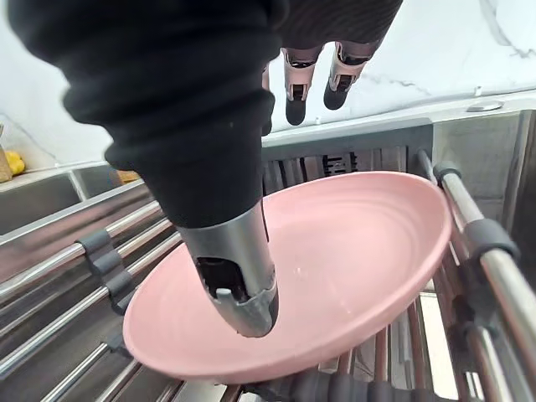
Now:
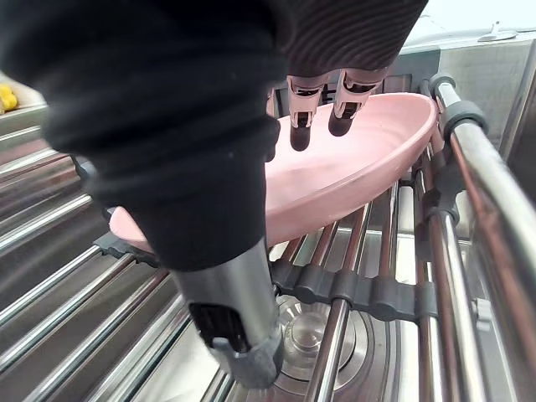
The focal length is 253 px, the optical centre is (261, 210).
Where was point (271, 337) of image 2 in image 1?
moved
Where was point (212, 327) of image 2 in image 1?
on the gripper
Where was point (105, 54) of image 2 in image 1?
on the gripper
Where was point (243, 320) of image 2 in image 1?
moved
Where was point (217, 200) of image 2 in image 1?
on the gripper
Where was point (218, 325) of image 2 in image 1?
on the gripper
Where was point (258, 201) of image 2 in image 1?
on the gripper
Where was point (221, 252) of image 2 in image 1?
on the gripper
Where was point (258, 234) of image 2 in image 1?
on the gripper
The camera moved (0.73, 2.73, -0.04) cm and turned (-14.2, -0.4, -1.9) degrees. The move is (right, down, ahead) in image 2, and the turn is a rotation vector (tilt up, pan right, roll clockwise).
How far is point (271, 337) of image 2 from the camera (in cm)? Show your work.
Match in image 1: it moved, so can't triangulate
Depth ≈ 6.4 cm
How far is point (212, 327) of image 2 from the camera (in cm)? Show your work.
Match in image 1: it moves with the camera, so can't triangulate
Depth ≈ 6.4 cm
